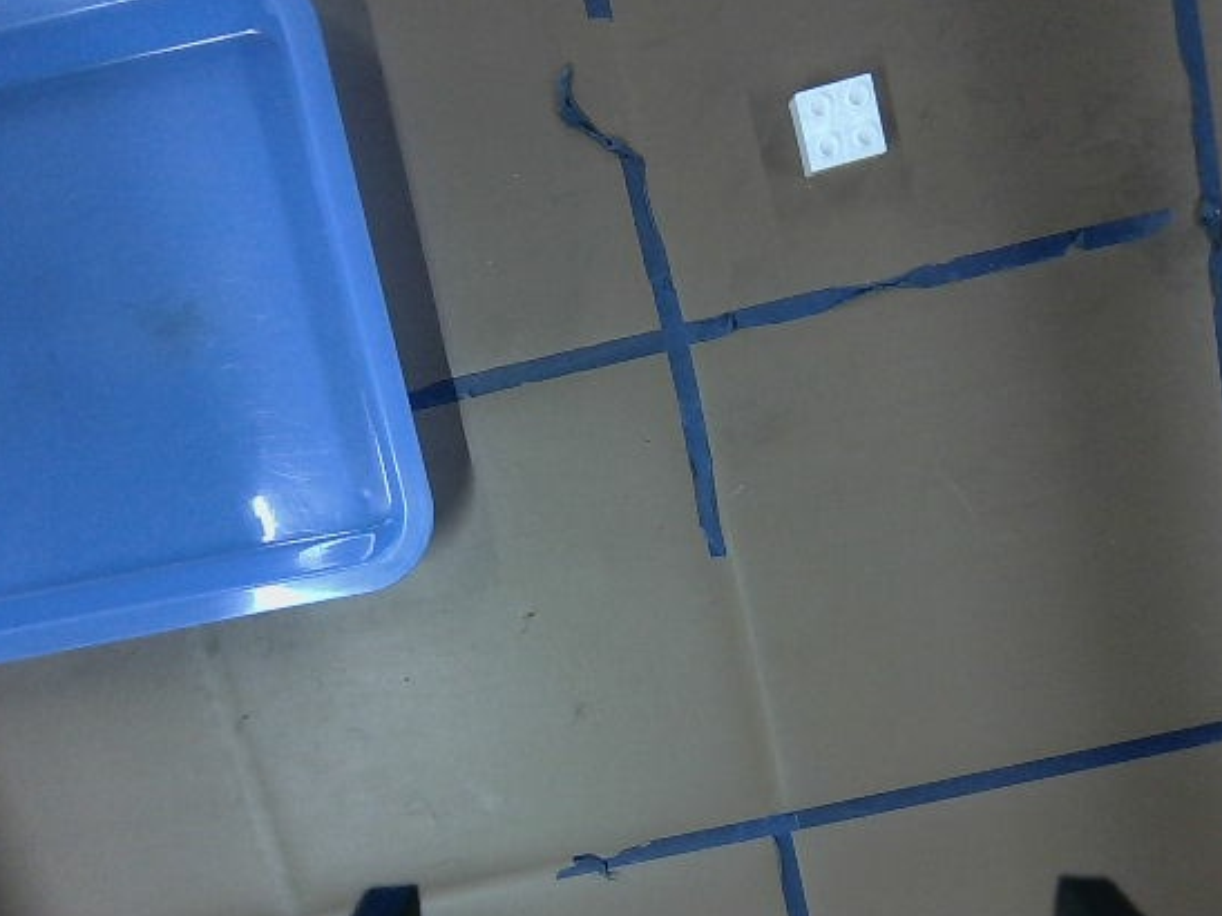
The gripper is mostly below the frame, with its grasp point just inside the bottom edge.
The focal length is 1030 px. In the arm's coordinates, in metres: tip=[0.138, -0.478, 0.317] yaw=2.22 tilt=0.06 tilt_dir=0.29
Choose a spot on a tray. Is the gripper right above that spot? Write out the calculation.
Tray: pixel (148, 329)
Going straight down, the gripper lands at: (696, 553)
Error right in the picture ≈ -0.242 m
Error up in the picture ≈ 0.107 m
Picture right, in the arm's axes = (cos(yaw), sin(yaw)) = (cos(2.22), sin(2.22)) = (-0.605, 0.797)
Picture up, in the arm's axes = (-sin(yaw), cos(yaw)) = (-0.797, -0.605)
Move = error right × picture right + error up × picture up = -0.242 × (-0.605, 0.797) + 0.107 × (-0.797, -0.605) = (0.061, -0.258) m
Target = tip + move = (0.138, -0.478) + (0.061, -0.258) = (0.199, -0.736) m
Distance to move = √(0.061² + (-0.258)²) = 0.265 m
Lined up (within 0.02 m)? 0.265 ≥ 0.02, so no
